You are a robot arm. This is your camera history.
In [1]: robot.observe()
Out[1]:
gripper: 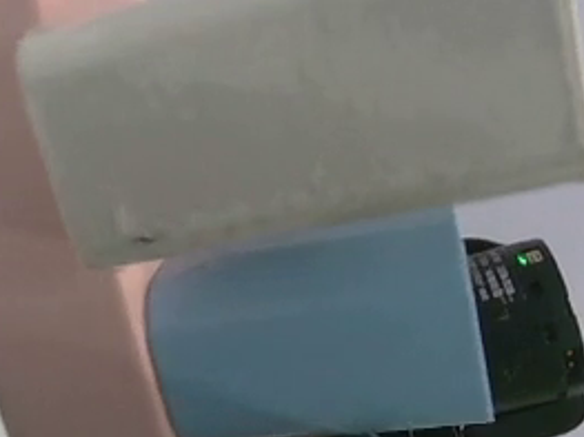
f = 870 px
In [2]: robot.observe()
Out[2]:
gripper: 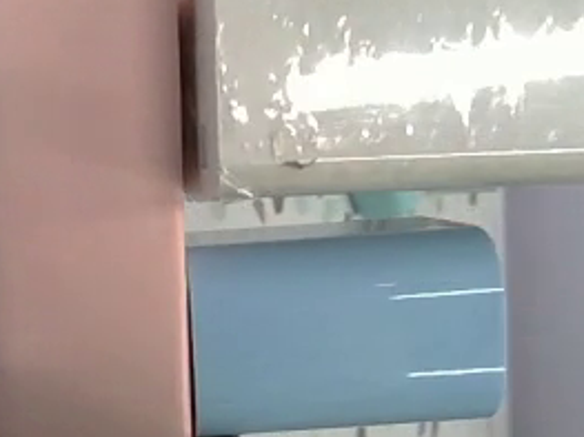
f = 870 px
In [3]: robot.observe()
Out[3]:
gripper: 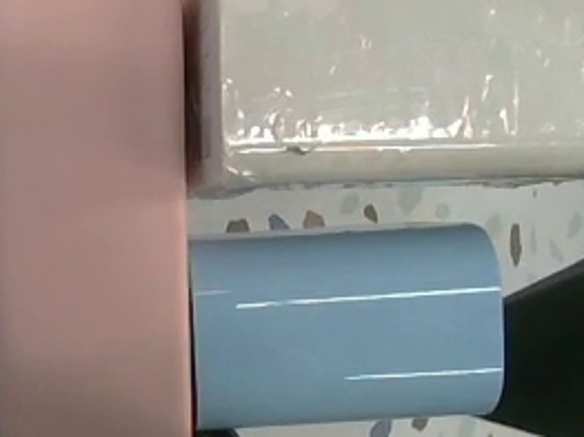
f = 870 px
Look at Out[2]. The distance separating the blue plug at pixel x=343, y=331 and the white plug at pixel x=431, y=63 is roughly 3.6 cm.
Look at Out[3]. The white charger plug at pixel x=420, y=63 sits 10.5 cm from the camera.
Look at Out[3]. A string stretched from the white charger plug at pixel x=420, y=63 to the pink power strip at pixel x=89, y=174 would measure 4.2 cm.
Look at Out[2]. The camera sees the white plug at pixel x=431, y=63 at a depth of 10.4 cm.
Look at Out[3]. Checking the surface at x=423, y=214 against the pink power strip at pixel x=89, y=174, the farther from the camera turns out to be the surface at x=423, y=214.
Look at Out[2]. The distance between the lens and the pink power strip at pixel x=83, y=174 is 10.5 cm.
